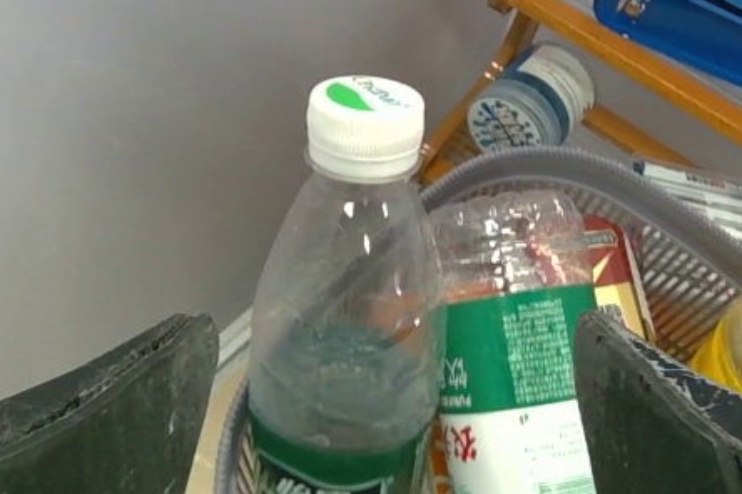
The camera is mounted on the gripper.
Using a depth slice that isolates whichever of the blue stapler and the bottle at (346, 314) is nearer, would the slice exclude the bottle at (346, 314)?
no
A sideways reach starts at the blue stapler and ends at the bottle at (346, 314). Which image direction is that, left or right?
left
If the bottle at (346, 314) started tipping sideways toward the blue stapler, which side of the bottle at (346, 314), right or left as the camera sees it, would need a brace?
right
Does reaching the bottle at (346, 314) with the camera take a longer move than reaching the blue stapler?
no
